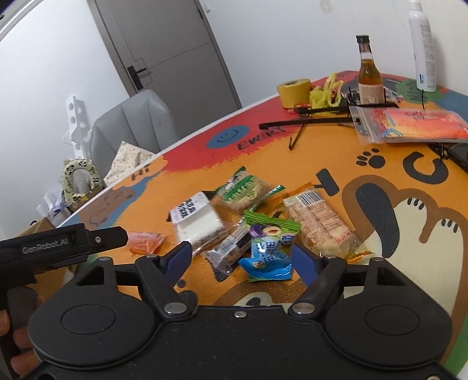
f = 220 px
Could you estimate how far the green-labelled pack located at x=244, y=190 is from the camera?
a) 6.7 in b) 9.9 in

b)

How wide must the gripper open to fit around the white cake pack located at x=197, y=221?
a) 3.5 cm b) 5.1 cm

b)

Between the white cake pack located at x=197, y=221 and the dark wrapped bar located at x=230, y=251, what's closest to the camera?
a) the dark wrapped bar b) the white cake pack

a)

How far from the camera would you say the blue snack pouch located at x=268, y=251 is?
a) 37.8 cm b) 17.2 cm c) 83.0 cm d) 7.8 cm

b)

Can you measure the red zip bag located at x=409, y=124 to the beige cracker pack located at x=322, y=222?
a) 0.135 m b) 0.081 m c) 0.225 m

c)

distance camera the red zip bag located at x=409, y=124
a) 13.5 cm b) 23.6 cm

b)

